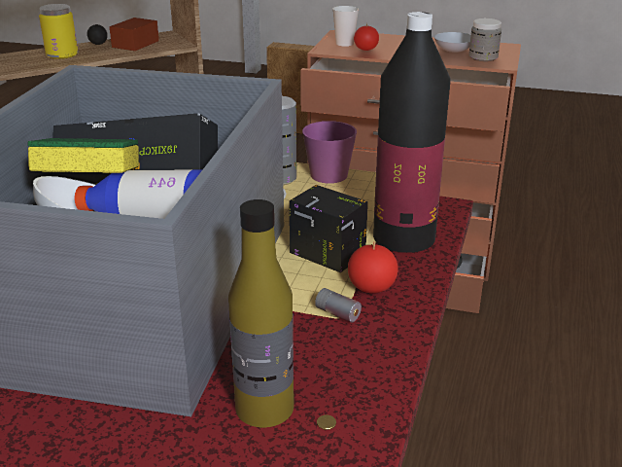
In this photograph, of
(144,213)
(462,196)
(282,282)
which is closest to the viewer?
(282,282)

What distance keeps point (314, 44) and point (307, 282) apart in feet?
11.17

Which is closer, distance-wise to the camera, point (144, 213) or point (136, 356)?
point (136, 356)

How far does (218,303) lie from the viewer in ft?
2.67

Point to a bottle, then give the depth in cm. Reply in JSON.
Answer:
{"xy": [411, 141], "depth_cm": 95.8}

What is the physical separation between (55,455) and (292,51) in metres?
2.73

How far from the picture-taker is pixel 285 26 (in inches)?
165.01

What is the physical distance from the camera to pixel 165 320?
2.321 ft

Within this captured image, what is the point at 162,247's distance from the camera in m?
0.67

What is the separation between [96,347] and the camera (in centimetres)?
74.3

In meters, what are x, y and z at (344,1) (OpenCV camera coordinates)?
(0.178, -1.233, 4.035)

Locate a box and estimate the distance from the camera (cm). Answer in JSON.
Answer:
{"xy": [327, 227], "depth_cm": 97.4}

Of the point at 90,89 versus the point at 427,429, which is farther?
the point at 427,429

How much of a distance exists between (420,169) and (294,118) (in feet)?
0.90

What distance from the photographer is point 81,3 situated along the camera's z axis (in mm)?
4460

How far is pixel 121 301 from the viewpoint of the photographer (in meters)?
0.71

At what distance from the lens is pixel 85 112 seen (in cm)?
106.6

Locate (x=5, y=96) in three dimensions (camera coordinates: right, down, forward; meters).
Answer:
(-1.555, -0.695, 3.859)

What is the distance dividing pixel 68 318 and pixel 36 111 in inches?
13.57
